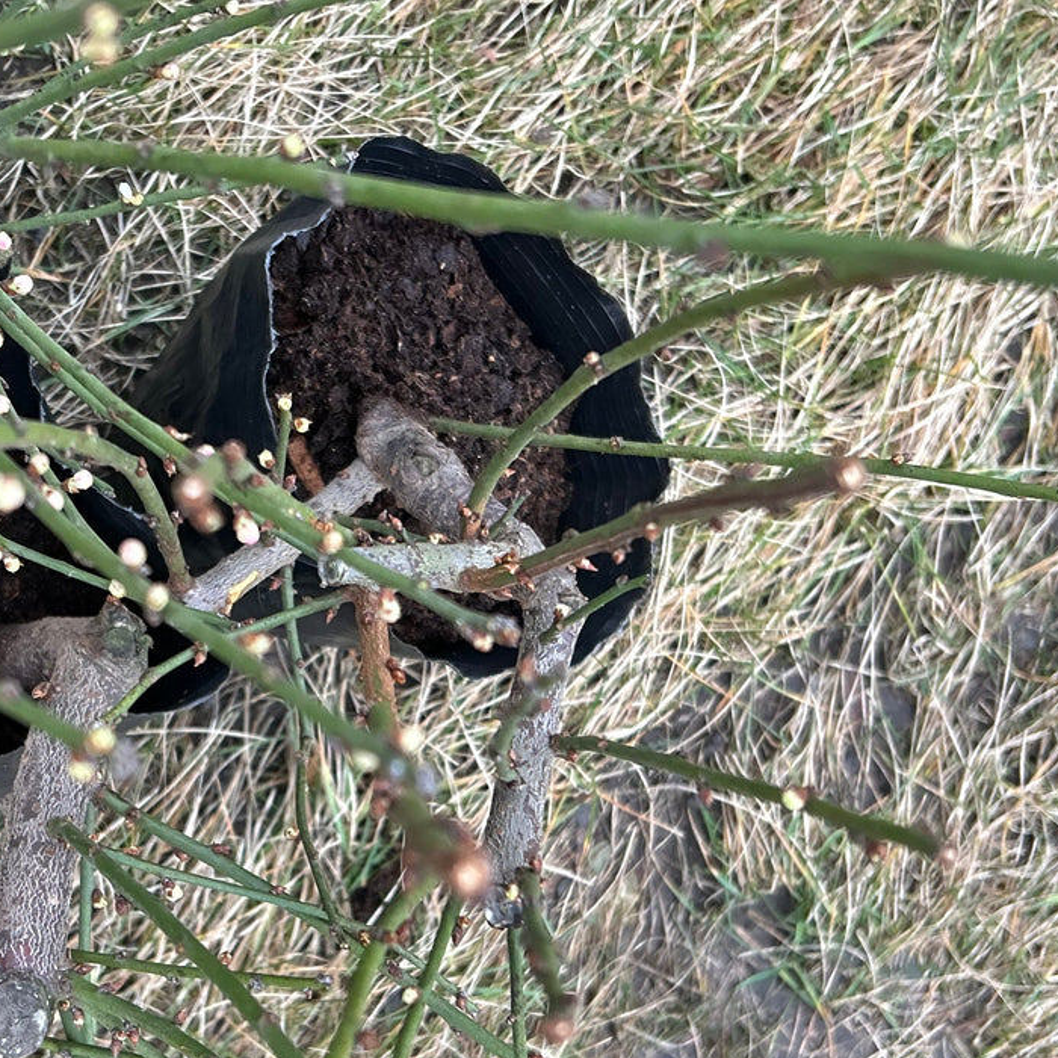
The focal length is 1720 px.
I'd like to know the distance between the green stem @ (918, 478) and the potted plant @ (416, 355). 16.1 centimetres
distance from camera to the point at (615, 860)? 65.8 centimetres
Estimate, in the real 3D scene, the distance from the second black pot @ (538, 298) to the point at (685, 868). 24.7 centimetres
